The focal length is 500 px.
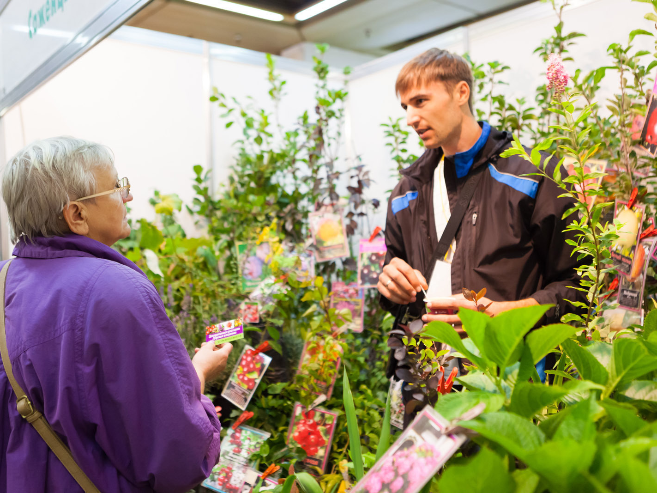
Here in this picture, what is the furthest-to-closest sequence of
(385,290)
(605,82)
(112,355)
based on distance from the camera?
(605,82)
(385,290)
(112,355)

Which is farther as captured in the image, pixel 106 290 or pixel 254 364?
pixel 254 364

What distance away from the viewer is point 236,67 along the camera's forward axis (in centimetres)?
297

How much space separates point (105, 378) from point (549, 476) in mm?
840

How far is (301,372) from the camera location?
2.02 m

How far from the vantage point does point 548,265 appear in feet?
5.19

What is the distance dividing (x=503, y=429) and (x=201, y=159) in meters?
2.65

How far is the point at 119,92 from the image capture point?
2.63 m

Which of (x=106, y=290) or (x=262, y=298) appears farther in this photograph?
(x=262, y=298)

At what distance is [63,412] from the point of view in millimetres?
950

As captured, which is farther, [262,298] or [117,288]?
[262,298]

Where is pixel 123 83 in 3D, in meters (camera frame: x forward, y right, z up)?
(2.64, -1.08, 0.86)

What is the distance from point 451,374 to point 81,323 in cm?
75

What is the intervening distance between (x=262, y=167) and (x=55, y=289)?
1.88m

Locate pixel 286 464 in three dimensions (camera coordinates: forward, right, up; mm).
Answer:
(1769, -148, -765)

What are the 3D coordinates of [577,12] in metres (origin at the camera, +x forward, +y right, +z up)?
(2.05, 1.02, 0.95)

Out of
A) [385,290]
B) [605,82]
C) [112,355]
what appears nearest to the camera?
[112,355]

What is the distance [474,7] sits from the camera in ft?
21.3

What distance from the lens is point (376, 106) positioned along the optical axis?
3.04 m

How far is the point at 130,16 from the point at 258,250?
126cm

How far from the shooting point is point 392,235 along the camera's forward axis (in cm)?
192

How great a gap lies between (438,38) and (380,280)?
1.53 metres

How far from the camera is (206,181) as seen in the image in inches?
113
